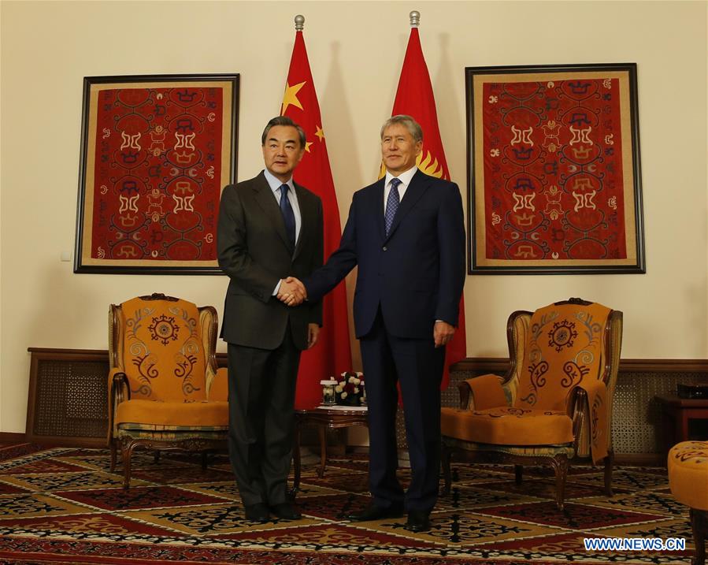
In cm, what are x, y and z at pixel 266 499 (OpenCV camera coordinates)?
(-37, 92, 307)

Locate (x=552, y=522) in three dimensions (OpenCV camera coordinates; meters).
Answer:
(0.84, 1.02, 3.07)

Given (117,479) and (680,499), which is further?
(117,479)

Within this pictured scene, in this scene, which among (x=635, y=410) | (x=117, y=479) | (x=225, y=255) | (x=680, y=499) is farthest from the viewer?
(x=635, y=410)

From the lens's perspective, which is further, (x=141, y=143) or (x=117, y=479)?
(x=141, y=143)

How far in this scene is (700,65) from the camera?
5016 millimetres

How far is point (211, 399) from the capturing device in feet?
14.1

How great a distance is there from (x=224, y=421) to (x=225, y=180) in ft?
6.78

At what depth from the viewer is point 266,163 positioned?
10.3 feet

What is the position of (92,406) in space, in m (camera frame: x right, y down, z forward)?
(-1.89, 0.89, 5.21)

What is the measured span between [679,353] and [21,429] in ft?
15.4

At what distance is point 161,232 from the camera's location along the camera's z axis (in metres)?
5.26

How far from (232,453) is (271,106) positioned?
3026 mm

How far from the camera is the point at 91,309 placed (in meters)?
5.31

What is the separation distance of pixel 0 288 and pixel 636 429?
4.68m

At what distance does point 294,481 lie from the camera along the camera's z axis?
12.8 ft

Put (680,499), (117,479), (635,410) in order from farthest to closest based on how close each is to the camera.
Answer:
(635,410)
(117,479)
(680,499)

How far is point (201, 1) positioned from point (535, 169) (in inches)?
109

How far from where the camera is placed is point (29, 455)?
4703 mm

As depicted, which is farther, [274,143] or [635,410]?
[635,410]

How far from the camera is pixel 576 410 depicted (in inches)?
136

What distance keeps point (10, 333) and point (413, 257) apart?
3756 mm

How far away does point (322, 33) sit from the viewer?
207 inches
